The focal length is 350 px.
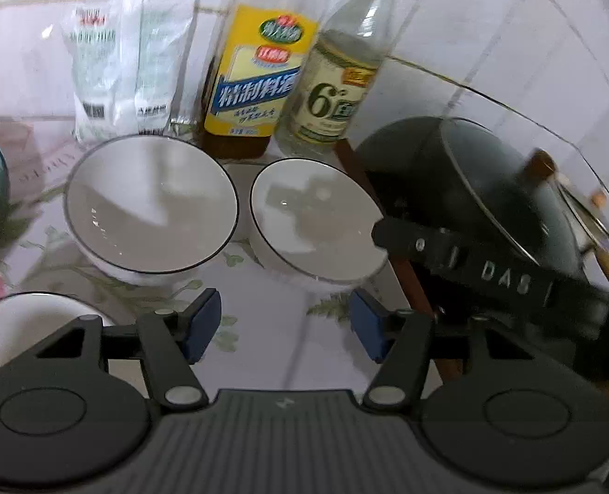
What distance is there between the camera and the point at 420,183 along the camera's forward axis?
0.368 m

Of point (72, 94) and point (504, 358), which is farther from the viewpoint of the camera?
point (72, 94)

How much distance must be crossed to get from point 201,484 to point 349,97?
339 mm

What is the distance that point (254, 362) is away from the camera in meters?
0.242

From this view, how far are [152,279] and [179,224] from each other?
87mm

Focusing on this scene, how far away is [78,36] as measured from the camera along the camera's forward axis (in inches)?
7.78

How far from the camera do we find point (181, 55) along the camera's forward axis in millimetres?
264

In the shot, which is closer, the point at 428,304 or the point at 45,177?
the point at 45,177

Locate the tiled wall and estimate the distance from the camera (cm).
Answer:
(488, 12), 32.5 cm

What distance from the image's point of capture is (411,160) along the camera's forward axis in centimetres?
40.6

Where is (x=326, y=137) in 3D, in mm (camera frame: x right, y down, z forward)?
(24, -117, 360)

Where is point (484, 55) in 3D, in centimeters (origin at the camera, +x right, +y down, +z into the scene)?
(26.2, -26.2, 38.9)

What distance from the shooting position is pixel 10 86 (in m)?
0.226

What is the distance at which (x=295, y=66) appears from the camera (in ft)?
0.912

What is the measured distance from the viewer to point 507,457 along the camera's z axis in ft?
0.144

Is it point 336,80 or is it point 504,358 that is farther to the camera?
point 336,80

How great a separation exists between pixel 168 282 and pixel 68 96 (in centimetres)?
24.2

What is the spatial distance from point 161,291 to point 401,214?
0.927 feet
